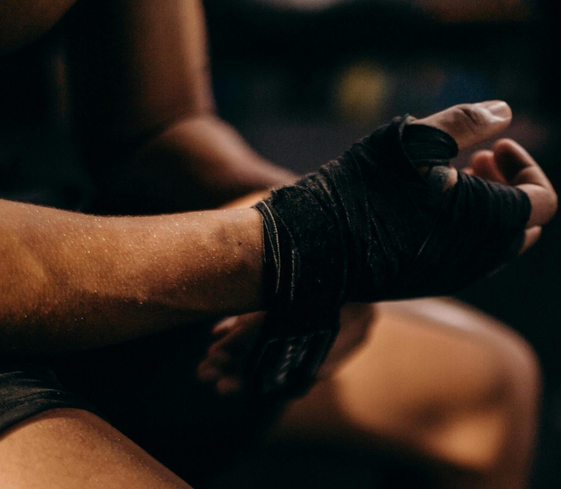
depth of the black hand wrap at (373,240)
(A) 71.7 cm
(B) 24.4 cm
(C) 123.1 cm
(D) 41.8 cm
D
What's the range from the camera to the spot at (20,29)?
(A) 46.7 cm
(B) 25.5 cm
A
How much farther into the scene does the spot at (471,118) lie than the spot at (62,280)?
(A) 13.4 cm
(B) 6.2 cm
B
